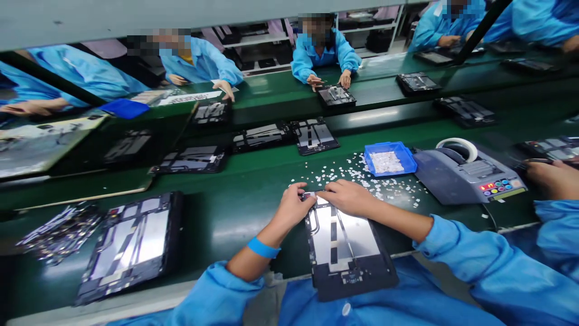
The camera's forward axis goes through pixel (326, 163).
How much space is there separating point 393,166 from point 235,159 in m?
0.570

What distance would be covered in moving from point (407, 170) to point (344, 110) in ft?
1.535

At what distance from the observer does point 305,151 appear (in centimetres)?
53.8

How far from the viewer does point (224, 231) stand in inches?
15.44

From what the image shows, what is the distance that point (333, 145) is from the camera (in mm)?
543

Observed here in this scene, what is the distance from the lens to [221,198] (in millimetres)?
447

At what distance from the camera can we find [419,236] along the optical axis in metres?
0.269

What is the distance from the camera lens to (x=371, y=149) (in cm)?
51.0

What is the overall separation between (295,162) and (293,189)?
18.0 centimetres

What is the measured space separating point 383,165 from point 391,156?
65 millimetres

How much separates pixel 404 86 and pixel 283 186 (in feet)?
2.911

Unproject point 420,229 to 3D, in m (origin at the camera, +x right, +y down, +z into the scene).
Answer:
(0.174, 0.163, 0.266)

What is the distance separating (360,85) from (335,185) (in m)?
0.888

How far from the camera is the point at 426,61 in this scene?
939 millimetres

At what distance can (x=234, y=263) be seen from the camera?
248mm

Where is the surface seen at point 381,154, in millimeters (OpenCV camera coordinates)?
(194, -39, 510)

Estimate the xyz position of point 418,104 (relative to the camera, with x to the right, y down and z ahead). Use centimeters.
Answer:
(43.5, -36.5, 68.2)

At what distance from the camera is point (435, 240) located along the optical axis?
251mm
